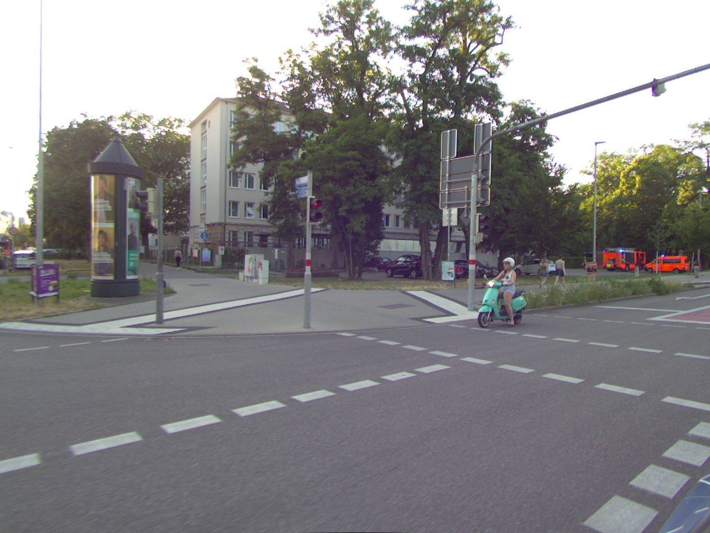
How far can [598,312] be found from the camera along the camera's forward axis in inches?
531

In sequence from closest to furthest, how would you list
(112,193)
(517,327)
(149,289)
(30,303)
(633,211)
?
(517,327) < (30,303) < (112,193) < (149,289) < (633,211)

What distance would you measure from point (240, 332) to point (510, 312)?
21.5 feet

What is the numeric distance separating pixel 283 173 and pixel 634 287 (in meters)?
18.5

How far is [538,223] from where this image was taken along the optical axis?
101ft

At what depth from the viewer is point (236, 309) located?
42.3ft

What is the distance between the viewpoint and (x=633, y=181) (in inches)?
2826

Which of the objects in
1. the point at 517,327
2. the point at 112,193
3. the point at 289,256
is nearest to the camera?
the point at 517,327

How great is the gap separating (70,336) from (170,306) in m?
4.40

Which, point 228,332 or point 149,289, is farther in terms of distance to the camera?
point 149,289

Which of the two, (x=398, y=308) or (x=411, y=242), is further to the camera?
(x=411, y=242)

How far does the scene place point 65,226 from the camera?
32.9 meters

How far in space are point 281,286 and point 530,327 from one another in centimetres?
1198

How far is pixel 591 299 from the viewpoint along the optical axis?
16.5m

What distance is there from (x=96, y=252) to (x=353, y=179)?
13157mm

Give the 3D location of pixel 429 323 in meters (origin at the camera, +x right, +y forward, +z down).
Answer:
(1.89, 11.14, 1.38)

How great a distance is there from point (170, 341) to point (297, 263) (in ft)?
114

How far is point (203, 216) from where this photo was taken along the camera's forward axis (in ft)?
179

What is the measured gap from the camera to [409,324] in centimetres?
1086

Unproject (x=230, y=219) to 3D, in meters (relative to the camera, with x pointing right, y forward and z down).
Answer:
(-13.72, 49.00, -5.06)

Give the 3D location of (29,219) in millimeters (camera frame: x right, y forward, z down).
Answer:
(-22394, 30521, -3112)

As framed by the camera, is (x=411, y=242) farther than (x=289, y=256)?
Yes

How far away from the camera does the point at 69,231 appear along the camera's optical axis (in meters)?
30.6
